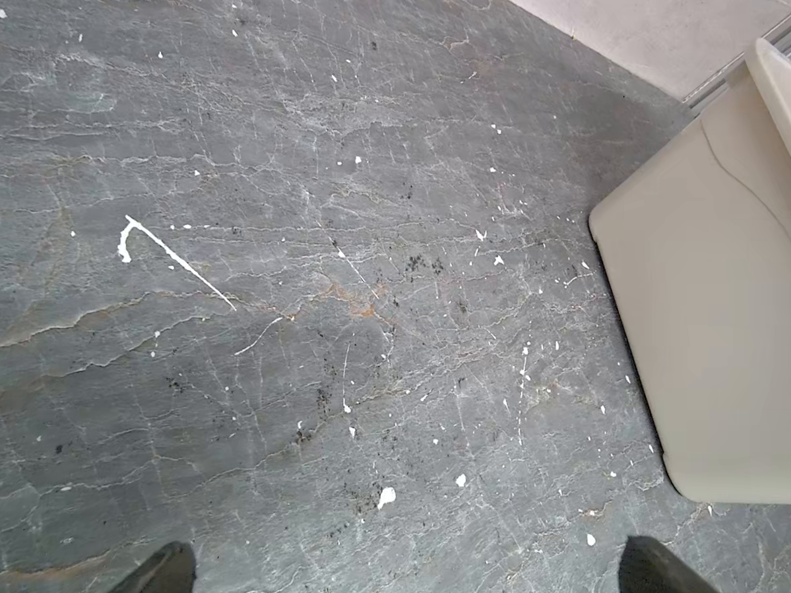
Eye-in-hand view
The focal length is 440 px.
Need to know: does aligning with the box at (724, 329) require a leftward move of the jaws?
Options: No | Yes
No
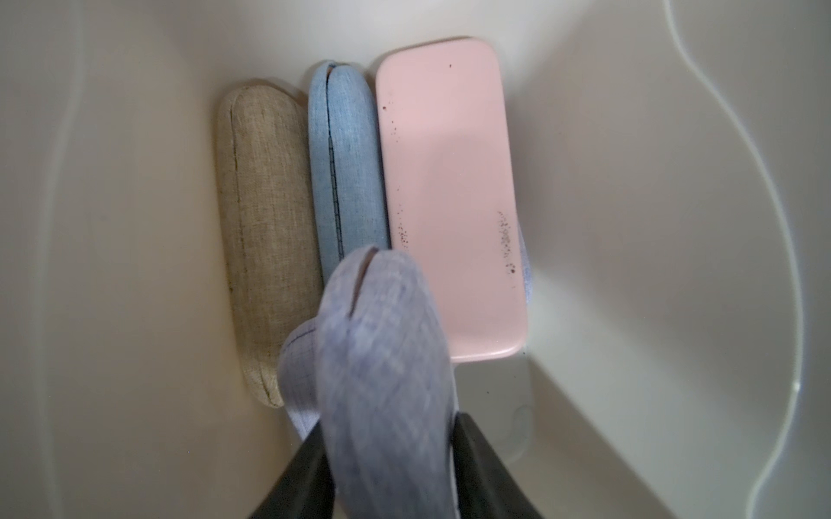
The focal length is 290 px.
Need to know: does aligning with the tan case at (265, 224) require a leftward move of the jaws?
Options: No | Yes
Yes
